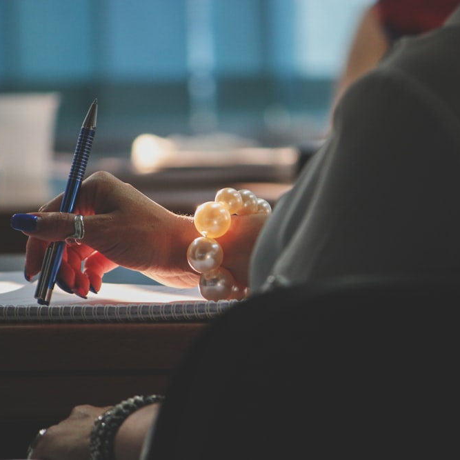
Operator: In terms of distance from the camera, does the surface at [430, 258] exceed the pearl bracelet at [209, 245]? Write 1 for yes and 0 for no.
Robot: 0
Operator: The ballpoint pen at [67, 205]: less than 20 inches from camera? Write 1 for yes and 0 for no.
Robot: 0
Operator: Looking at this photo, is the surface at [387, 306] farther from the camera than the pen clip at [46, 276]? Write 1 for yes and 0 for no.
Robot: 0
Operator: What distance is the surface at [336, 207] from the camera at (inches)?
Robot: 25.3 inches
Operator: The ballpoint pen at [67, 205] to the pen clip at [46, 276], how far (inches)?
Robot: 1.9 inches
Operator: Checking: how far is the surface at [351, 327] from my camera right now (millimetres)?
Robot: 589 millimetres
